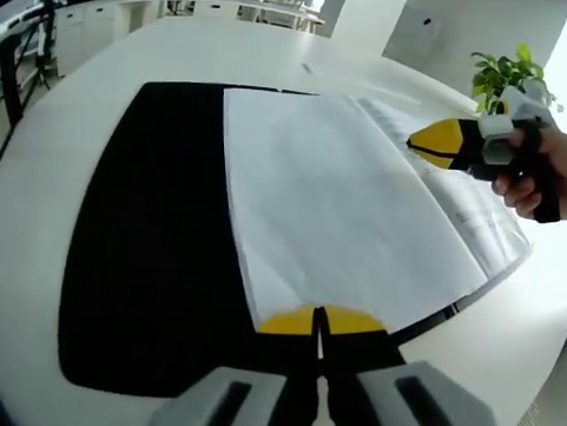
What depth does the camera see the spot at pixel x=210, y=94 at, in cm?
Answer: The spot at pixel x=210, y=94 is at a depth of 26.2 cm.
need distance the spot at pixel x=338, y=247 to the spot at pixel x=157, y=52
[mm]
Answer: Straight-line distance, the spot at pixel x=338, y=247 to the spot at pixel x=157, y=52: 456 mm.
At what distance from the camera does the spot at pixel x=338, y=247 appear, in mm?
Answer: The camera sees the spot at pixel x=338, y=247 at a depth of 158 mm.
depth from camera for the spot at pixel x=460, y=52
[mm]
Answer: The spot at pixel x=460, y=52 appears at a camera distance of 1831 mm.
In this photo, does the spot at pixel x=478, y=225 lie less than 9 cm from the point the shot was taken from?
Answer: No.
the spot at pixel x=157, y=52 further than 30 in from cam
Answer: No.
